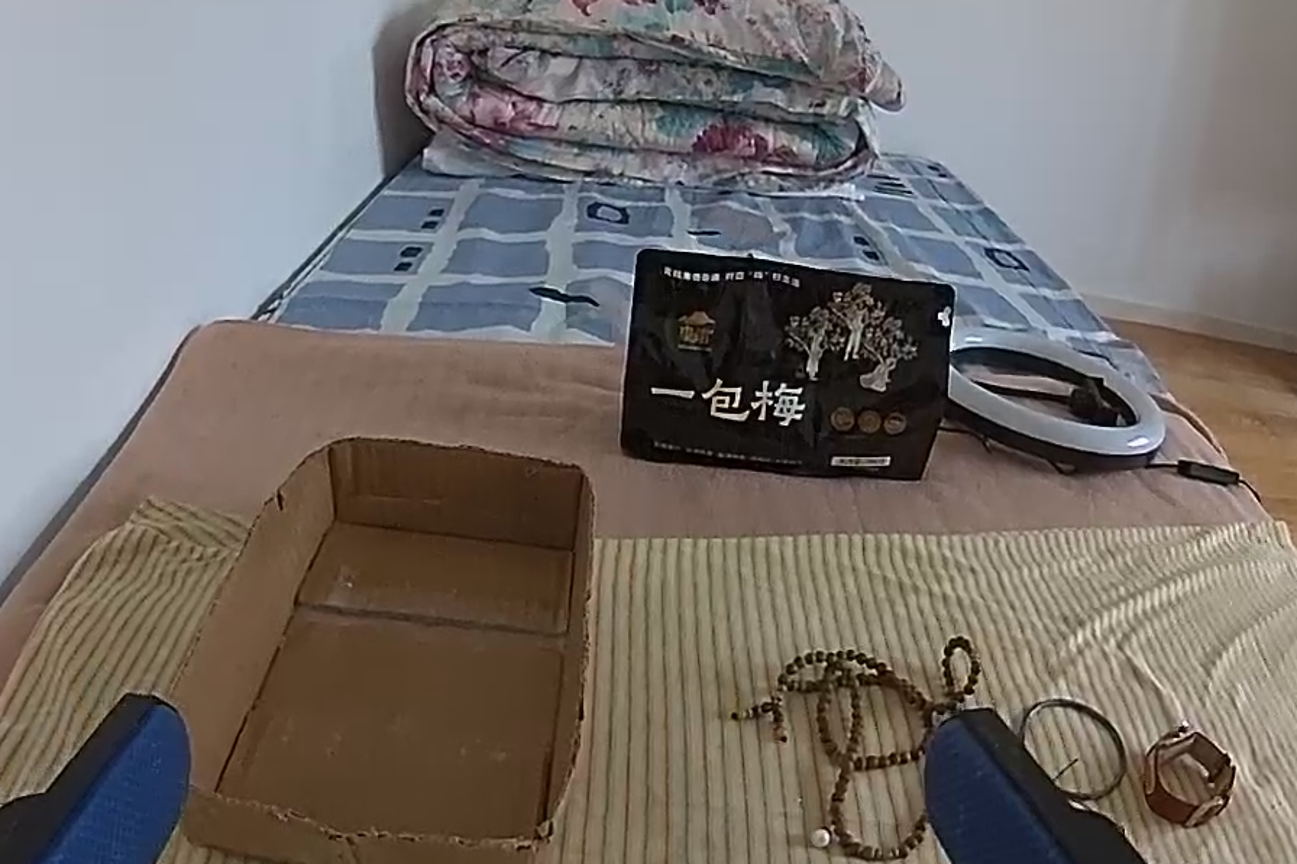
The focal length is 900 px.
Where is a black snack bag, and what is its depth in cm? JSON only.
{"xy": [783, 384], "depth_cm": 61.5}
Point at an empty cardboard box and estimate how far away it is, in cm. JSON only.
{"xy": [400, 688], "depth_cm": 44.5}
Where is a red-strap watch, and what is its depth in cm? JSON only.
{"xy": [1189, 774], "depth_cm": 38.6}
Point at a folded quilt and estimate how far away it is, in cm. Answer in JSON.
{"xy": [646, 80], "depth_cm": 123.1}
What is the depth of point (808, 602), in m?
0.52
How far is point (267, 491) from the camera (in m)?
0.59
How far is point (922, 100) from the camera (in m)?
1.63
